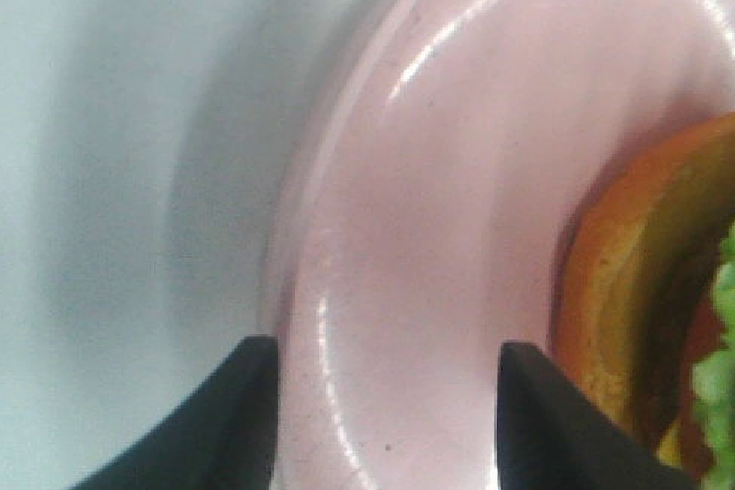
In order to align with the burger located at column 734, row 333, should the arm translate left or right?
Right
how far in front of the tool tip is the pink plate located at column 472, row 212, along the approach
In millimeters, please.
52 mm
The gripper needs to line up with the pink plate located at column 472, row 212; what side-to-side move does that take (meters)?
Right: 0.018 m
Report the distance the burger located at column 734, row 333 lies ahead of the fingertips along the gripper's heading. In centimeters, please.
3.0 cm
